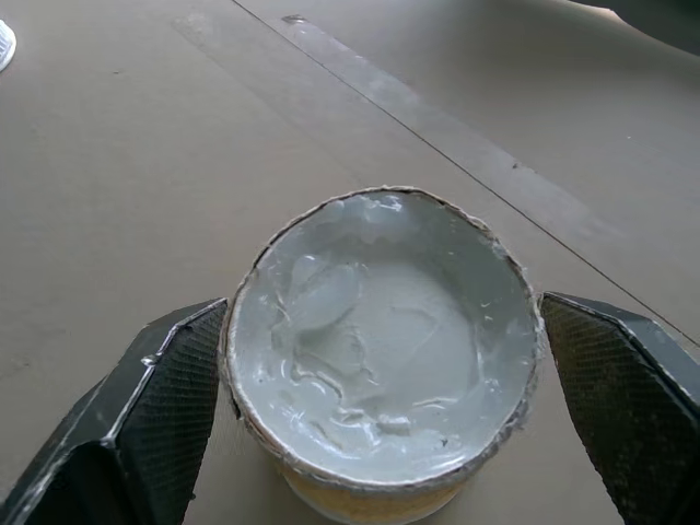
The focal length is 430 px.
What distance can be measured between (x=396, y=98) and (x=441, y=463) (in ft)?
0.588

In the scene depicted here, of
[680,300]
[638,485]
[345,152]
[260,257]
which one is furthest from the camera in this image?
[345,152]

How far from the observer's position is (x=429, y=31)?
237 millimetres

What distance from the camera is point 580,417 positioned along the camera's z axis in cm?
8.3

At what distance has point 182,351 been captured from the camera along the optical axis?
7.8cm

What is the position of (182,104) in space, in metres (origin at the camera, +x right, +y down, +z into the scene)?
(-0.081, -0.079, 0.215)

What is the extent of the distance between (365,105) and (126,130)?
11.6 centimetres

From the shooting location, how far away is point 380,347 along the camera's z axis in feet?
0.288

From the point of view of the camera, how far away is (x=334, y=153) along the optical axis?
0.196m

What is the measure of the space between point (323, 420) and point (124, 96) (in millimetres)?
210

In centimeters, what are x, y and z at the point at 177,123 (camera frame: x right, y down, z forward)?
(-8.0, -6.8, 20.8)

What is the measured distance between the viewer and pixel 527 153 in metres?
0.190

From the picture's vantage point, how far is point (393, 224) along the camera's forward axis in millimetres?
95

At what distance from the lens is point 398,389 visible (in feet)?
0.275

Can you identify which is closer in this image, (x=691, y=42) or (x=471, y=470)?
(x=471, y=470)

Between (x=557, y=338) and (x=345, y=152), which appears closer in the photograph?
(x=557, y=338)

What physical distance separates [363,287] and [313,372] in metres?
0.021

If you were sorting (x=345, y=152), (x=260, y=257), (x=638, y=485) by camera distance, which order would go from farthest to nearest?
(x=345, y=152)
(x=260, y=257)
(x=638, y=485)

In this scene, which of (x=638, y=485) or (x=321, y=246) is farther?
(x=321, y=246)

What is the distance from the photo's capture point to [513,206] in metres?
0.177

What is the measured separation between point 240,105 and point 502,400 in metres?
0.188

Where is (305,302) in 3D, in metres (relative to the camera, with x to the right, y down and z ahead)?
(-0.008, 0.008, 0.090)

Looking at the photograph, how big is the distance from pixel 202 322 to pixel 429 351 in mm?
46
